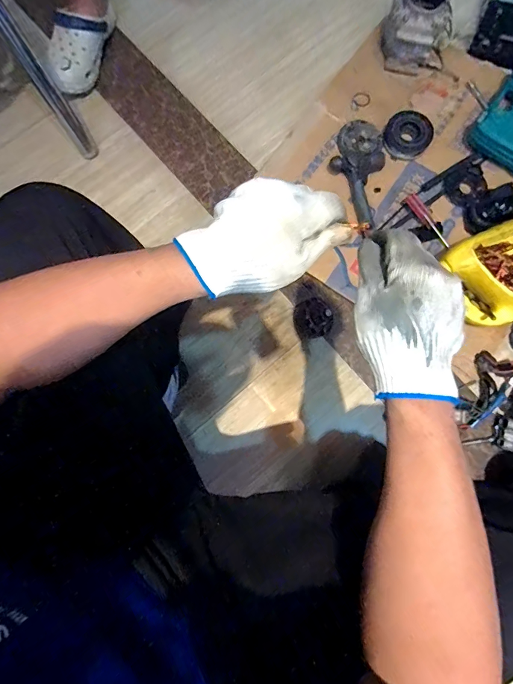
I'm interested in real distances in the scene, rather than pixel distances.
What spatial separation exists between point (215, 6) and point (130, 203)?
0.61m

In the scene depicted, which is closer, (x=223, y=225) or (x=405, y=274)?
(x=405, y=274)

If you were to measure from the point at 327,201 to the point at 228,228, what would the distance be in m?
0.08

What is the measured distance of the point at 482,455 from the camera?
748mm

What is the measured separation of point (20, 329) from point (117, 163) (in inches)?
28.85

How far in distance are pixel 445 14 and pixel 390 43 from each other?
0.12 m

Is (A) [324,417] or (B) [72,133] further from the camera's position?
(B) [72,133]

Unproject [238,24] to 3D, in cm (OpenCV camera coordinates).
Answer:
(-4.4, -82.7, 99.2)

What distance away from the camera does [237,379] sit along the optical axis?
0.80 meters

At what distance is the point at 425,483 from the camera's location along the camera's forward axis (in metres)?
0.27

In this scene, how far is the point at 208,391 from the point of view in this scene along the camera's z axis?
0.80 metres

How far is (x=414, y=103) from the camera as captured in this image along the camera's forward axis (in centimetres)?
90.4

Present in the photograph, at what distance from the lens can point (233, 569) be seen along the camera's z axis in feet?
1.34

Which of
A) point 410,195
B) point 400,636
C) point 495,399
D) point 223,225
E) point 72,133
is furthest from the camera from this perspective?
point 72,133

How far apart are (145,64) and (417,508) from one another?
1.10 m

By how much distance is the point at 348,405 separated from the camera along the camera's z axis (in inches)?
30.56

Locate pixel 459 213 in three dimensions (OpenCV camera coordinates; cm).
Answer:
(44.9, -28.4, 82.8)

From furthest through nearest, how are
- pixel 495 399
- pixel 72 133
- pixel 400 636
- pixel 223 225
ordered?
pixel 72 133 → pixel 495 399 → pixel 223 225 → pixel 400 636

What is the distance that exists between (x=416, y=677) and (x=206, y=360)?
62.5 cm

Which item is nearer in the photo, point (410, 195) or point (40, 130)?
point (410, 195)

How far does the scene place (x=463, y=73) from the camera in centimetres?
90.4

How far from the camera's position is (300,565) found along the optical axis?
0.39 metres

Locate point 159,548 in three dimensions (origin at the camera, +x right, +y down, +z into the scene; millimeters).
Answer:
(-91, 197, 388)
